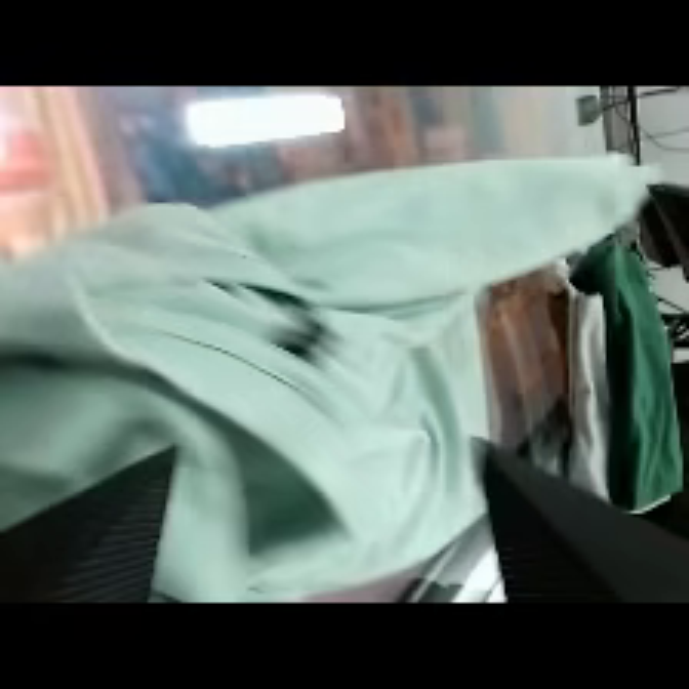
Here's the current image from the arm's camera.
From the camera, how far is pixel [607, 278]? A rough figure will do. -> It's 84 centimeters away.
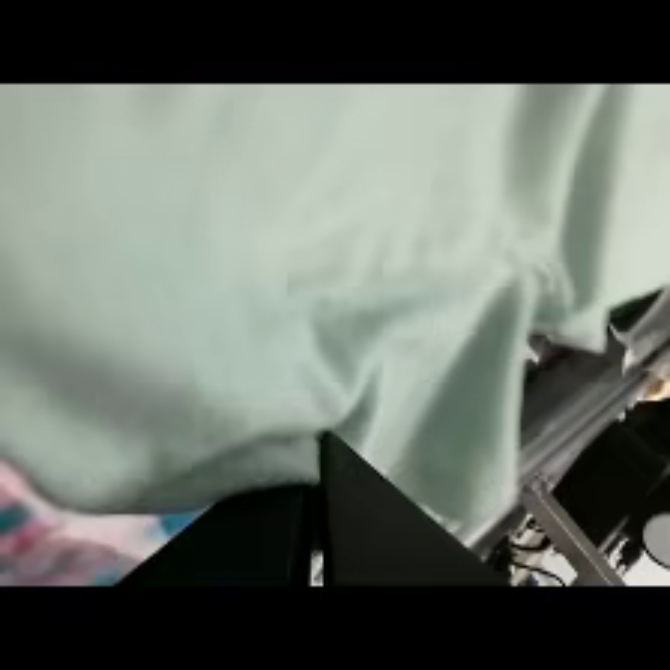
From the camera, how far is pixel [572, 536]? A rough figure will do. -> It's 56 centimeters away.
